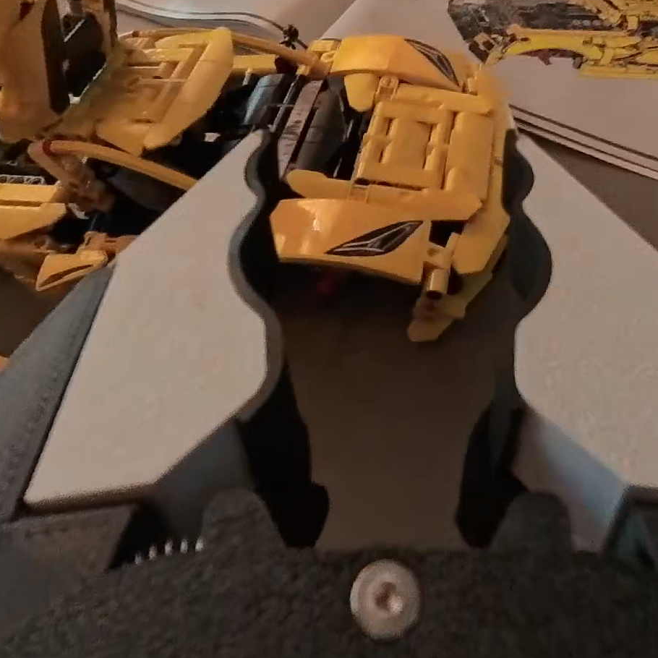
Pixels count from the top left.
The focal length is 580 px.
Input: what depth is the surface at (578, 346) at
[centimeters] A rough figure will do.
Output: approximately 8 centimeters
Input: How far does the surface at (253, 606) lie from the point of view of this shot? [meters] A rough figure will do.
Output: approximately 0.06 meters
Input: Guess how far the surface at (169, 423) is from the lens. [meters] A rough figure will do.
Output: approximately 0.08 meters
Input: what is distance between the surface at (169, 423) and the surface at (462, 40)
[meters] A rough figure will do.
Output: approximately 0.26 meters
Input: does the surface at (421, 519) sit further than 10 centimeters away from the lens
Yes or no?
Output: yes
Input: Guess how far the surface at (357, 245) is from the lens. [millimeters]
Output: approximately 178 millimeters
